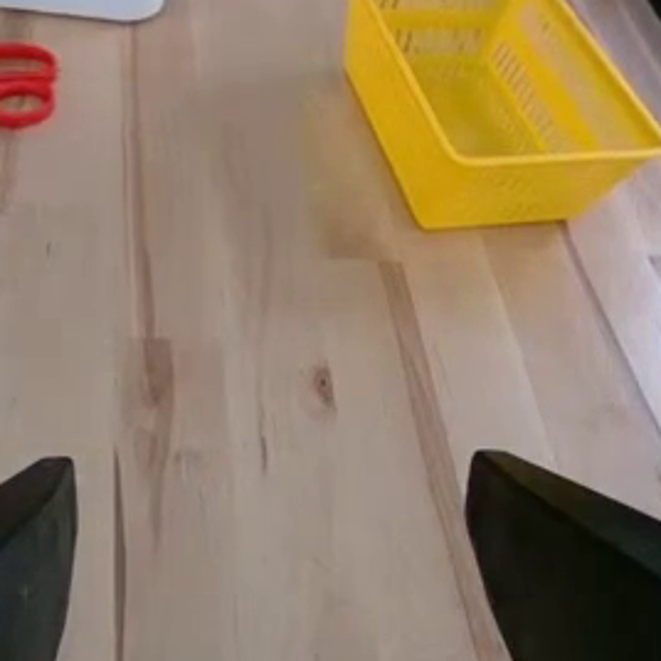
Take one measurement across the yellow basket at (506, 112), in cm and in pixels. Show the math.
Real size ≈ 11.9 cm
Edge pixels: (375, 127), (585, 30)
Apparent size = sqrt((585 - 375)^2 + (127 - 30)^2) = 231 px
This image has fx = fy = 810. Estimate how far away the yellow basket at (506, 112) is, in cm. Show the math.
Distance = focal length * real size / apparent size = 810 * 11.9 / 231 = 41.7 cm
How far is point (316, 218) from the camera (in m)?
0.380
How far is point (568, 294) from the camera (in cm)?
37.6
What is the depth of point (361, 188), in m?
0.395
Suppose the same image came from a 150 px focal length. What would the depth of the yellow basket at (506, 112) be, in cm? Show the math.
Distance = focal length * real size / apparent size = 150 * 11.9 / 231 = 7.7 cm
